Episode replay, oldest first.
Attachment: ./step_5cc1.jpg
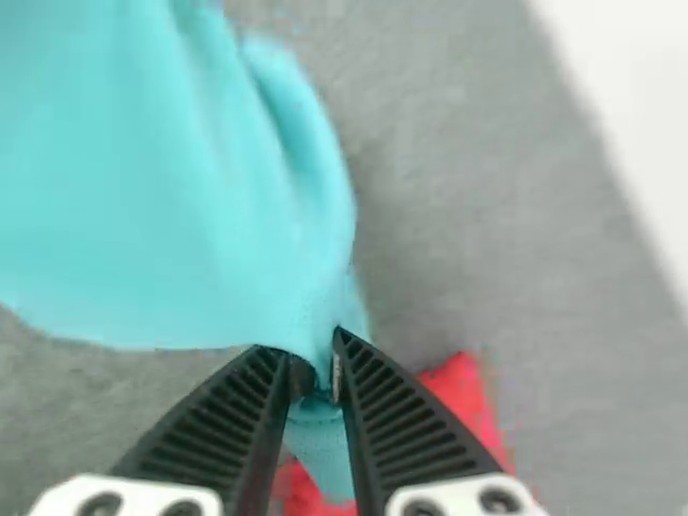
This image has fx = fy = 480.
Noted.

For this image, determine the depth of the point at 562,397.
428mm
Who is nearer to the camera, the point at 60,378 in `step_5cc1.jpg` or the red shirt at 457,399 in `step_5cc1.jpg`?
The point at 60,378 in `step_5cc1.jpg`
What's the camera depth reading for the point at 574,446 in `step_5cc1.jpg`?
436mm
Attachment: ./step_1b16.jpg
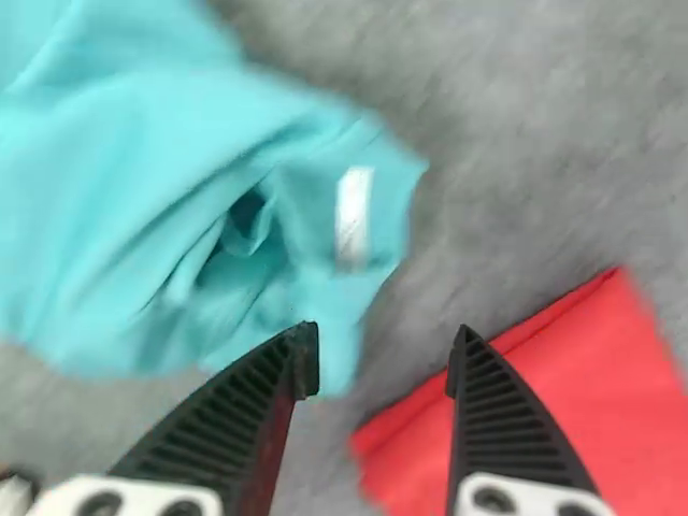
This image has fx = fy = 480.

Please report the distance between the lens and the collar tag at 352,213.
211mm
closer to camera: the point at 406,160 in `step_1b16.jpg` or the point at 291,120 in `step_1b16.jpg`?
The point at 291,120 in `step_1b16.jpg`
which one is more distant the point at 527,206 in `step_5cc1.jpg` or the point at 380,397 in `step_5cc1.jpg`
The point at 527,206 in `step_5cc1.jpg`
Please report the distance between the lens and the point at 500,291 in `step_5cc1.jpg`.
395mm
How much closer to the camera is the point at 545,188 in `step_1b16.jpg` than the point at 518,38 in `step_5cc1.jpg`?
156mm
